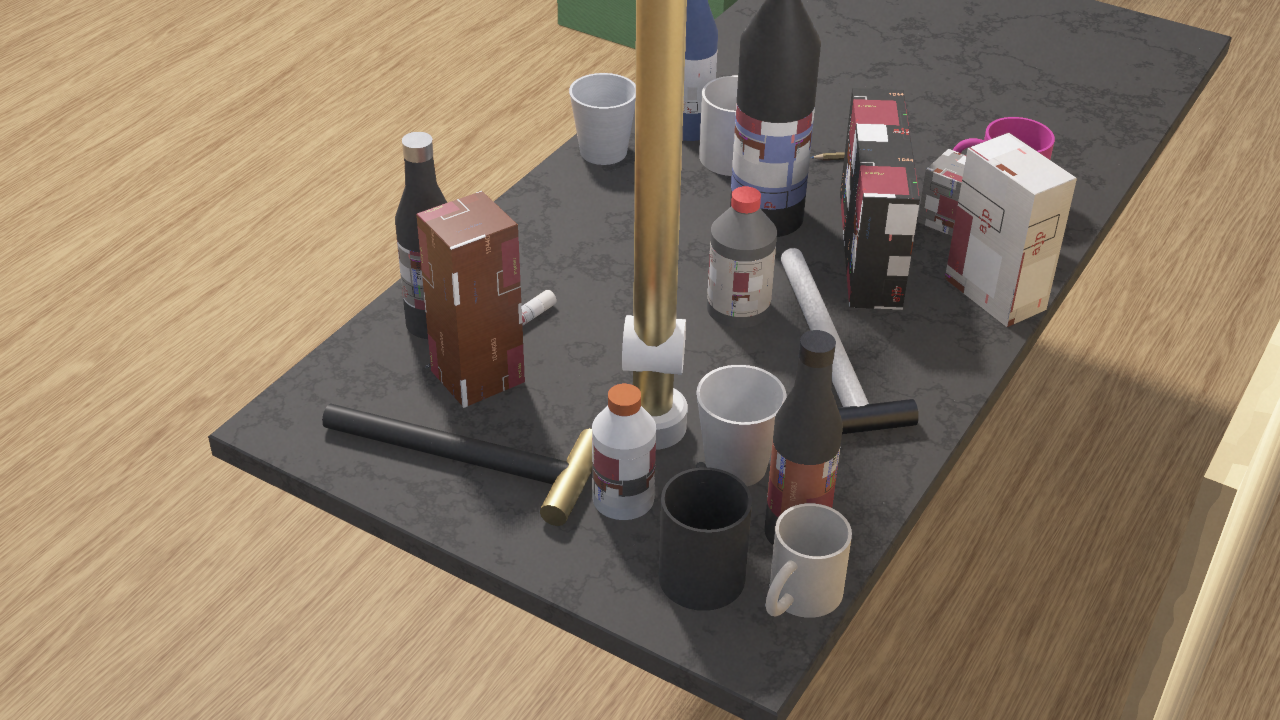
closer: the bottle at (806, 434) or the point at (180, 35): the bottle at (806, 434)
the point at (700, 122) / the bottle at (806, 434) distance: 0.72 m
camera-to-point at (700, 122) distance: 1.97 m
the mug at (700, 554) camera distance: 1.35 m
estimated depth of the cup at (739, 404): 1.53 m
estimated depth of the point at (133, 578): 2.31 m
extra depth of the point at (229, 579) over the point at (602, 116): 0.43 m
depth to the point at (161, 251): 2.92 m
